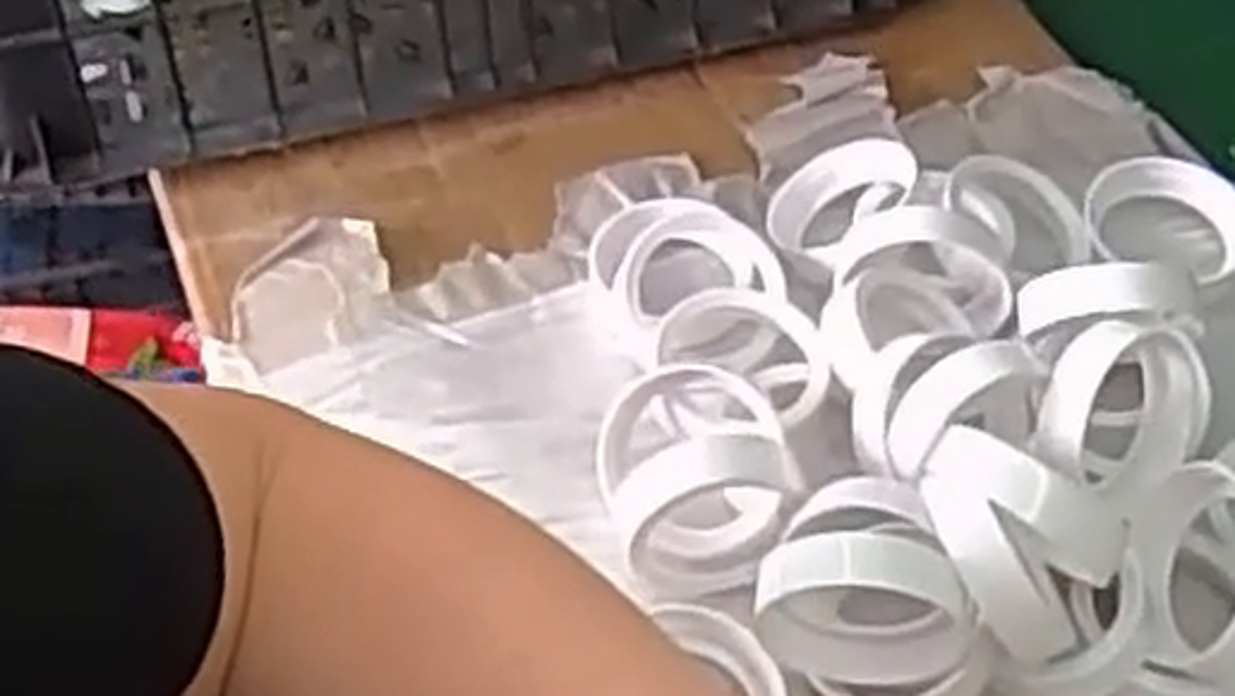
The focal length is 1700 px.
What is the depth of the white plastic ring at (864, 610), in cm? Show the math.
Edges: (755, 612), (973, 614)
Real span ≈ 5.6 cm
Span in the image = √((973 - 755)² + (614 - 612)²) = 218 px
Distance from the camera = focal length · real span / span in the image = 1700 · 5.6 / 218 = 43.7 cm
